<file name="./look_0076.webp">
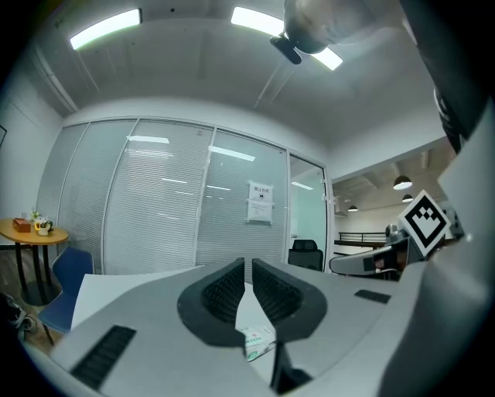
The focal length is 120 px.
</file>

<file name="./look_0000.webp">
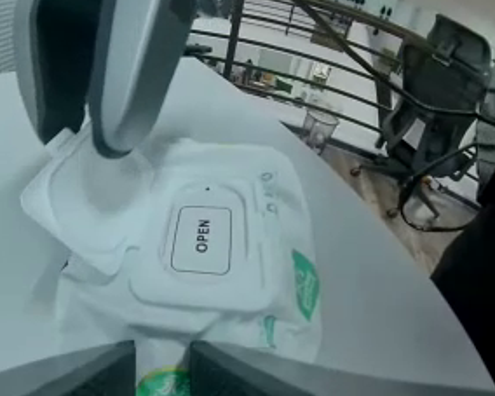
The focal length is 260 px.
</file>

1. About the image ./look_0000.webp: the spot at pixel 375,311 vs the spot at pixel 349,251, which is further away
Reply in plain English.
Of the spot at pixel 375,311 and the spot at pixel 349,251, the more remote from the camera is the spot at pixel 349,251.
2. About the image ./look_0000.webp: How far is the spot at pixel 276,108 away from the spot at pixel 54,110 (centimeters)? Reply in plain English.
The spot at pixel 54,110 lies at a distance from the spot at pixel 276,108 of about 220cm.
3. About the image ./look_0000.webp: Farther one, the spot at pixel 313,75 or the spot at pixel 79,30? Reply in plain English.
Depth comparison of the spot at pixel 313,75 and the spot at pixel 79,30: the farther is the spot at pixel 313,75.
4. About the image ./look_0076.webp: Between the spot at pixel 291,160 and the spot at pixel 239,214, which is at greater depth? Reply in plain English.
Seen from the camera, of the spot at pixel 291,160 and the spot at pixel 239,214 the further one is the spot at pixel 291,160.
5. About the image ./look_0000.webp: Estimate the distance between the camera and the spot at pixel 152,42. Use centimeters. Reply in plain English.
The camera depth at the spot at pixel 152,42 is 8cm.
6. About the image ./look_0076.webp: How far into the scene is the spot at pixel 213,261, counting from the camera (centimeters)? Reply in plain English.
The spot at pixel 213,261 is at a depth of 115cm.
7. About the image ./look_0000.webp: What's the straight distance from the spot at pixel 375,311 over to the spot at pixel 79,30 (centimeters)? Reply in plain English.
The distance of the spot at pixel 375,311 from the spot at pixel 79,30 is about 26cm.
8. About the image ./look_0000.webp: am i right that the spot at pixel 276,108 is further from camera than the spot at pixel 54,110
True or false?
True
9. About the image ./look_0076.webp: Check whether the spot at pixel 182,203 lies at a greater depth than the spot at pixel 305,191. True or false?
False
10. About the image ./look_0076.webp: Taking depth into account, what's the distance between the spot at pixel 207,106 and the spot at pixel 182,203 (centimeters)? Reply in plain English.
The estimated distance from the spot at pixel 182,203 to the spot at pixel 207,106 is 153cm.
